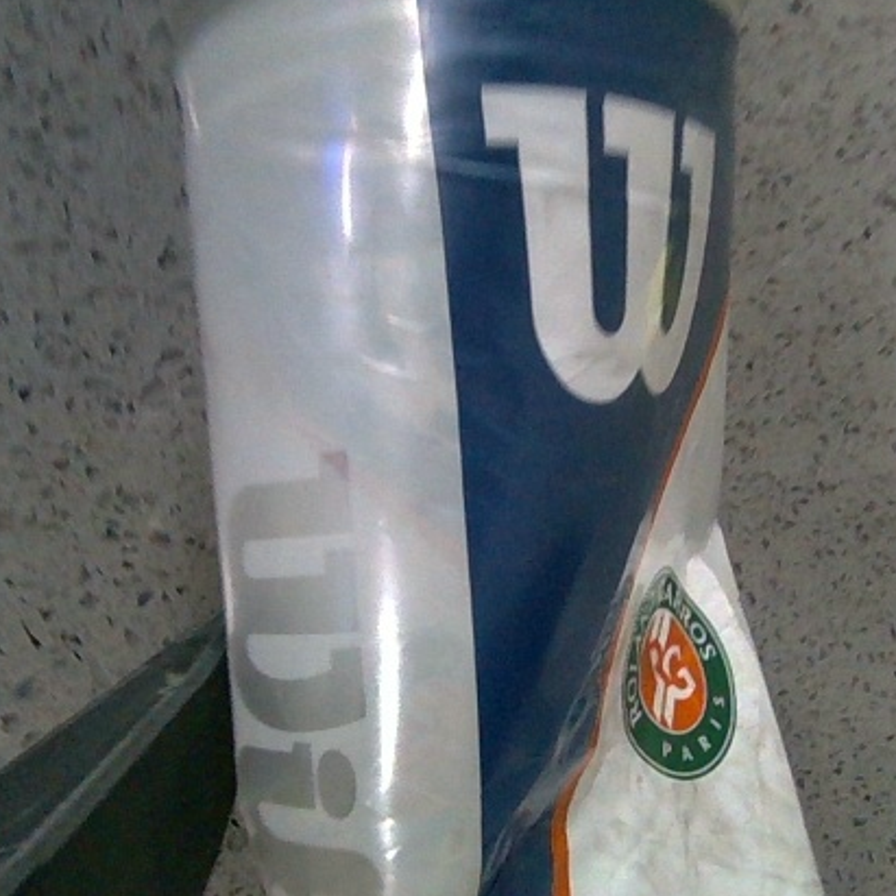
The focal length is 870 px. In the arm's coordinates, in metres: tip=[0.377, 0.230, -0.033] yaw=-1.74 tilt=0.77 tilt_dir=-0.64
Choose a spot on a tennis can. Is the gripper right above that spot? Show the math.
Tennis can: at (491, 450)
Spot straight below the gripper: (449, 606)
Gap right in the image ≈ -0.022 m, ignoring height (the point only appears right of the landing spot because of the viewpoint)
Gap up in the image ≈ 0.017 m
Image right, in the arm's axes = (cos(yaw), sin(yaw)) = (cos(-1.74), sin(-1.74)) = (-0.168, -0.986)
Image up, in the arm's axes = (-sin(yaw), cos(yaw)) = (0.986, -0.168)
Move = gap right × image right + gap up × image up = -0.022 × (-0.168, -0.986) + 0.017 × (0.986, -0.168) = (0.020, 0.019) m
Target = tip + move = (0.377, 0.230) + (0.020, 0.019) = (0.397, 0.249) m
Length of the move = √(0.020² + 0.019²) = 0.028 m
Lined up (within 0.02 m)? 0.028 ≥ 0.02, so no
